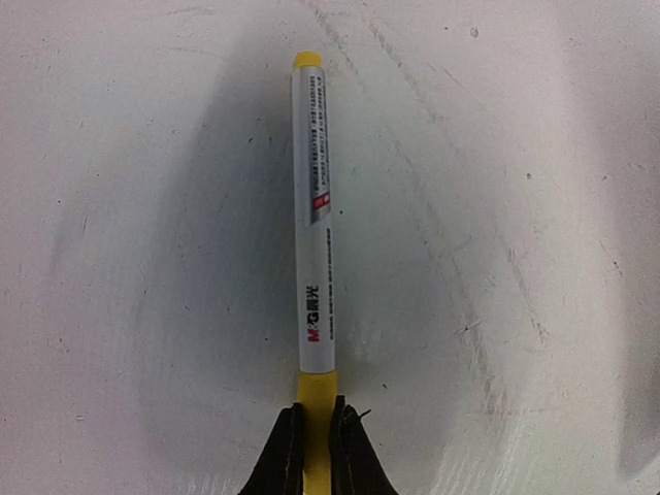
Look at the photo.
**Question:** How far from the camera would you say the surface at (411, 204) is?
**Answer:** About 11.0 centimetres.

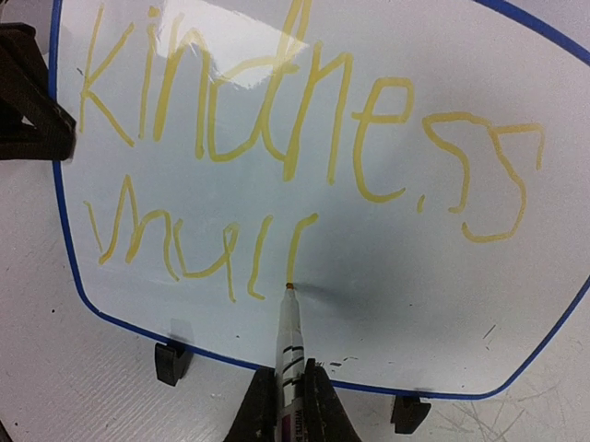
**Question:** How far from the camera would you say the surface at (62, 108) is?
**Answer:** About 11.5 centimetres.

